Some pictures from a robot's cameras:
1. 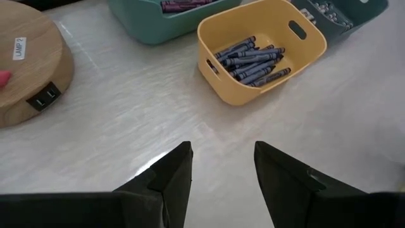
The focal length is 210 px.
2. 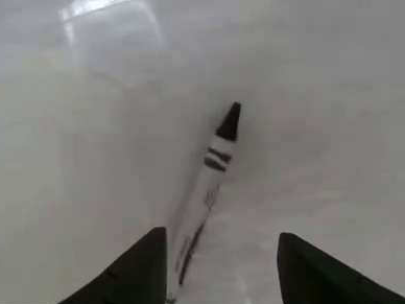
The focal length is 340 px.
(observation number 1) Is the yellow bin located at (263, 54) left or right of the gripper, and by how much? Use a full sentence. The left/right displacement of the yellow bin located at (263, 54) relative to the tool tip is 7.2 cm right.
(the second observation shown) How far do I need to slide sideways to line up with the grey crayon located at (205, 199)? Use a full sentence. For the fingers to line up with the grey crayon located at (205, 199), the hand should shift 0.6 cm left.
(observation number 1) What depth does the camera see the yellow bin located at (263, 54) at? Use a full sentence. The z-distance from the camera to the yellow bin located at (263, 54) is 29.0 cm.
